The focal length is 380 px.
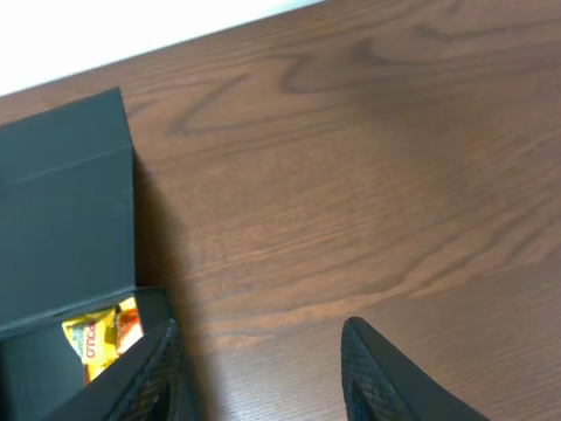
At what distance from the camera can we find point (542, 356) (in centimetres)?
37.7

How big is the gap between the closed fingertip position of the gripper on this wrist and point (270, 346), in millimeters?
304

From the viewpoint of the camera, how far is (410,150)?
41.8cm

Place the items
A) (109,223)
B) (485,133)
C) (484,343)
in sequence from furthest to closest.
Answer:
(485,133)
(484,343)
(109,223)

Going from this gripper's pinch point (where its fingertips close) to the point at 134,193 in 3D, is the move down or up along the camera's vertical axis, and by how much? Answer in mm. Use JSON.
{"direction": "up", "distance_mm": 53}

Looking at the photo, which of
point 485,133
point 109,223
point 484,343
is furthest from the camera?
point 485,133

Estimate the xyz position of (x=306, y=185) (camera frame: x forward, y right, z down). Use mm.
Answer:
(412, 28, -27)

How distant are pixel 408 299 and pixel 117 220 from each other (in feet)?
0.975

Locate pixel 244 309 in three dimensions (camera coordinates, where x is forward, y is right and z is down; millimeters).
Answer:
(388, -37, 101)

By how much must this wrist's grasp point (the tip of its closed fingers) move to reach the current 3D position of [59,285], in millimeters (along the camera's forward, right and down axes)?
(225, -188, 32)

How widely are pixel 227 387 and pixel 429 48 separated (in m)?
0.429

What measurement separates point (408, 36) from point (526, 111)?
5.98 inches

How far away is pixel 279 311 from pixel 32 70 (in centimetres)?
40.4

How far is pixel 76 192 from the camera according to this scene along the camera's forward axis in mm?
388

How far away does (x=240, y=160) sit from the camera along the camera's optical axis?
41.8 centimetres

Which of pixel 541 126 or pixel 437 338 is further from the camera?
pixel 541 126

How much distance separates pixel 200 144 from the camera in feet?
1.384

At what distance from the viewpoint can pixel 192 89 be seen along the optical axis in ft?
1.426

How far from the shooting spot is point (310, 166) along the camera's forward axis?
0.416 m

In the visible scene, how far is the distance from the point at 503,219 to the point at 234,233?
0.912ft

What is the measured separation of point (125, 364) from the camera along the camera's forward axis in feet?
0.221

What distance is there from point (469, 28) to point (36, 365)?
600mm

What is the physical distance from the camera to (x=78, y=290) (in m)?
0.314

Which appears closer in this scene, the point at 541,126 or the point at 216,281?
the point at 216,281

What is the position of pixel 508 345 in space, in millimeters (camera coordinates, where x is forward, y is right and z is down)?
(379, 220, 131)

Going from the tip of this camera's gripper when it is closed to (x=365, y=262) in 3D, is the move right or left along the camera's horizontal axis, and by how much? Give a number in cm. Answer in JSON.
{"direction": "right", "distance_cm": 9.3}

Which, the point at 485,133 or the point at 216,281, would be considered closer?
the point at 216,281
